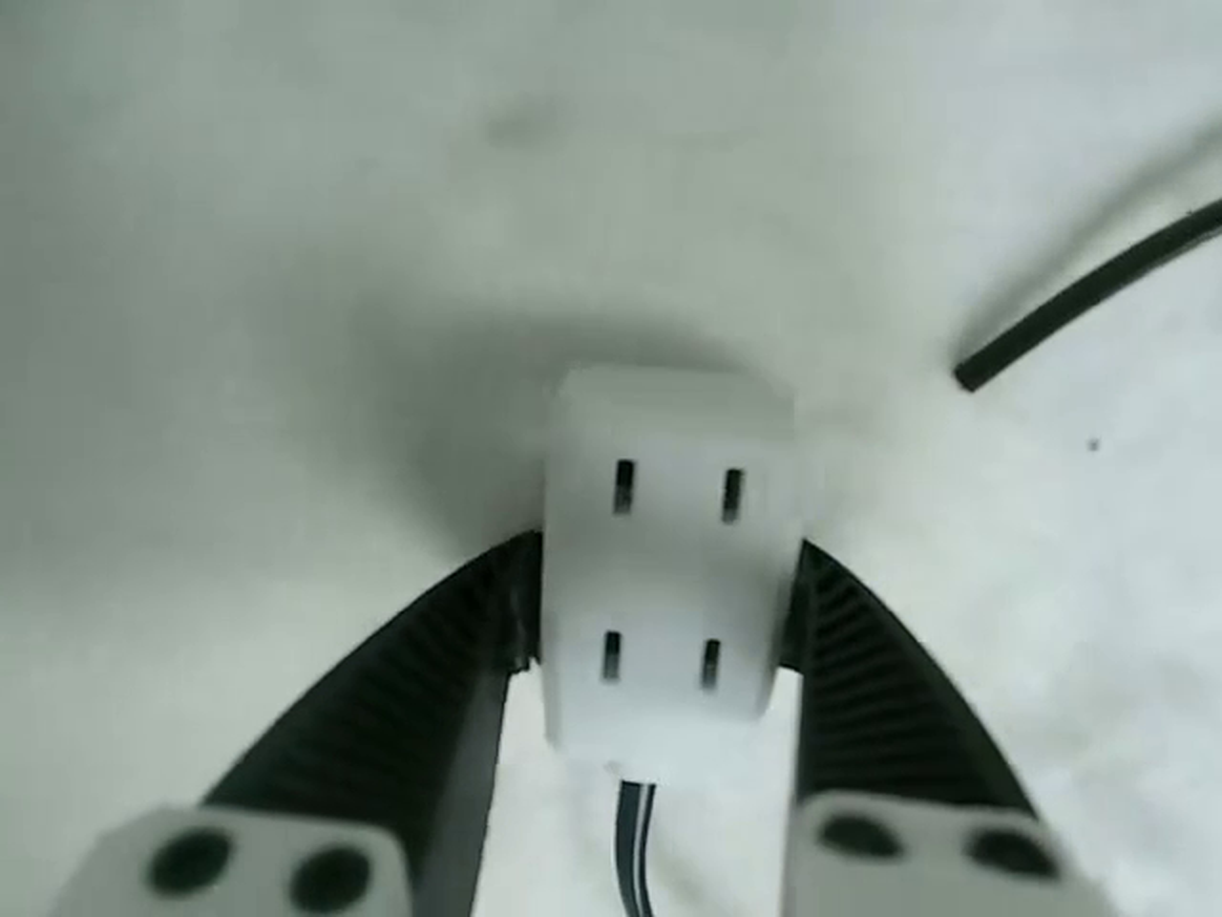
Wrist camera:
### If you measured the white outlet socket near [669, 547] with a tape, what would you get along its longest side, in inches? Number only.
2.2

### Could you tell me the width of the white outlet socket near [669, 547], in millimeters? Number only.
31

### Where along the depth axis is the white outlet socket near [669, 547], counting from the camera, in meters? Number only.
0.105

